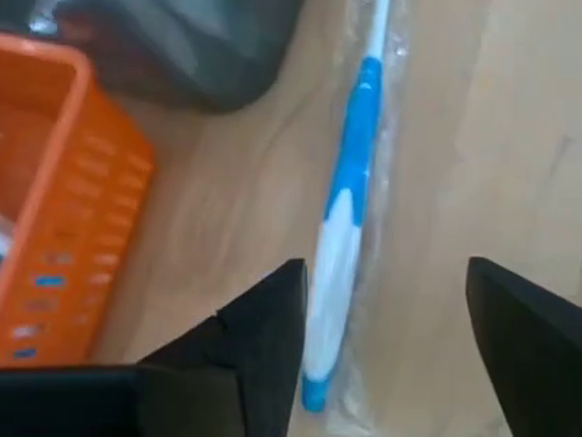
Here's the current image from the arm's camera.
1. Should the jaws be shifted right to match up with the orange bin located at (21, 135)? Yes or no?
no
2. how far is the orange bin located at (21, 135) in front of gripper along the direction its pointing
approx. 8.0 centimetres
